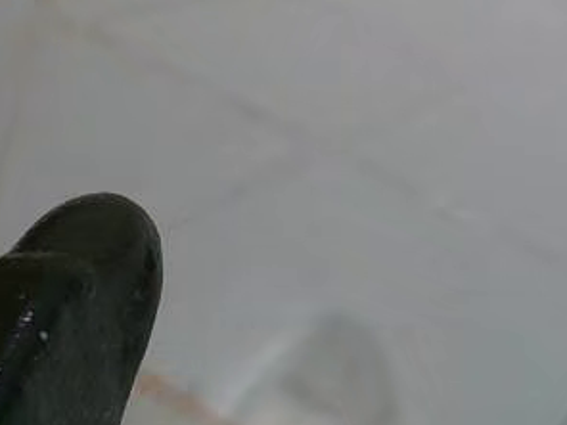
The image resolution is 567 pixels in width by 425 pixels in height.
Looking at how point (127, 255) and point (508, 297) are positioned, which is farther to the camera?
point (508, 297)

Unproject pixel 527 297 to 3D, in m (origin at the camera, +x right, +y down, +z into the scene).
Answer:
(0.068, 0.024, 0.211)

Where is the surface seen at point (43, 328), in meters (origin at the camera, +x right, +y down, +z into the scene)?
(-0.021, 0.010, 0.070)

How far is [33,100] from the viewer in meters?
0.246

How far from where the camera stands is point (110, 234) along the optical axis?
92mm

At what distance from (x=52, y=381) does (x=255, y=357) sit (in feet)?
0.354

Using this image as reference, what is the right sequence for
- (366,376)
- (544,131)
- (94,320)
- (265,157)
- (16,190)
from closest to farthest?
(94,320), (366,376), (16,190), (265,157), (544,131)

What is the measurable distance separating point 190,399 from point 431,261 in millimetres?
84

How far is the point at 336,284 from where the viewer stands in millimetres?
201

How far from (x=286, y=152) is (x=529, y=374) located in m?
0.103

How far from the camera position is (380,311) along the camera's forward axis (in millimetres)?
196

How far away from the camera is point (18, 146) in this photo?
8.84 inches

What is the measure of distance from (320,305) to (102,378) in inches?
4.48

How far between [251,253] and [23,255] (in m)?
0.126

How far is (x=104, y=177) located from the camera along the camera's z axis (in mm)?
220

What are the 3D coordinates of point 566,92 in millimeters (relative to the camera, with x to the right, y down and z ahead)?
(126, -53, 333)

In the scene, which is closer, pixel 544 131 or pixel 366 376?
pixel 366 376

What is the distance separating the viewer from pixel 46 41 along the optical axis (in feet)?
0.920

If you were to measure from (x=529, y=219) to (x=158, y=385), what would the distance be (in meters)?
0.135

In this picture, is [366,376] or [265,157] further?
[265,157]

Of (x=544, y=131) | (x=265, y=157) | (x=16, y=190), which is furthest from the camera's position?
(x=544, y=131)

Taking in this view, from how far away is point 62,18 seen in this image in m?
0.297

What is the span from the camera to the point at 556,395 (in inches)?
7.16
